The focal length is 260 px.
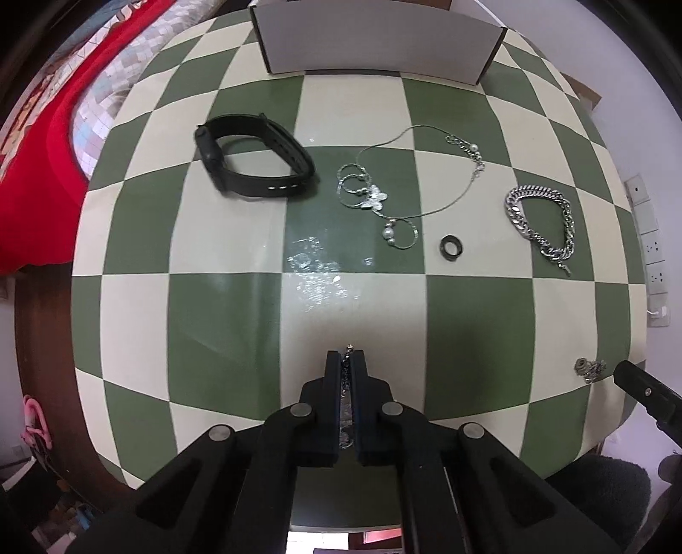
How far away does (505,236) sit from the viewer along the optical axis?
13.6cm

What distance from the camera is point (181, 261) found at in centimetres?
13.5

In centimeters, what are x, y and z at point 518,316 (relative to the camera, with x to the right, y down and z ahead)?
(10.5, 1.7, 13.0)

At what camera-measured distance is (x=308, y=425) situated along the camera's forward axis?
71 millimetres

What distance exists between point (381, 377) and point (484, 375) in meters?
0.061

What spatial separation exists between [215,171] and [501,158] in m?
0.183

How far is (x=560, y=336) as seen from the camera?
0.128 metres

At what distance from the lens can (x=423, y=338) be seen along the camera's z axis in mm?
130

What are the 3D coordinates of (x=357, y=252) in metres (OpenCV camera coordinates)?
(0.007, -0.019, 0.135)

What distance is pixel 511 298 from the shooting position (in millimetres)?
132

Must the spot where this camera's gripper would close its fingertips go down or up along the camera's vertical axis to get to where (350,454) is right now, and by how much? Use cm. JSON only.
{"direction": "down", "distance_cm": 5.6}

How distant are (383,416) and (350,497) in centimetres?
9.7

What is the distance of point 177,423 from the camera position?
124mm

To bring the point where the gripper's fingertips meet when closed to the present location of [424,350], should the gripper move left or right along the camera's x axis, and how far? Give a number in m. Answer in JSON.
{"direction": "right", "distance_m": 0.042}

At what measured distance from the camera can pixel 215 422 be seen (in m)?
0.124

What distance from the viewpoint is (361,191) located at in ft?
0.453

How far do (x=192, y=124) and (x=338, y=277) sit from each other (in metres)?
0.168

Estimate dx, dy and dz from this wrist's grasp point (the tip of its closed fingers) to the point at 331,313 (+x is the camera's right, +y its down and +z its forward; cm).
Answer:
(-0.6, -2.2, 0.1)

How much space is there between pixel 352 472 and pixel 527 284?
15.2 cm

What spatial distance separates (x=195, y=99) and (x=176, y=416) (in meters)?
0.243

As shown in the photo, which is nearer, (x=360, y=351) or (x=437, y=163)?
(x=360, y=351)

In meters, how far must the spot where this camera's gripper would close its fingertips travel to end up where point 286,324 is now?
0.034

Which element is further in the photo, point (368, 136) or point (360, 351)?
point (368, 136)

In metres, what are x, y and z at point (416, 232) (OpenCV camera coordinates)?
(0.040, -0.031, 0.136)
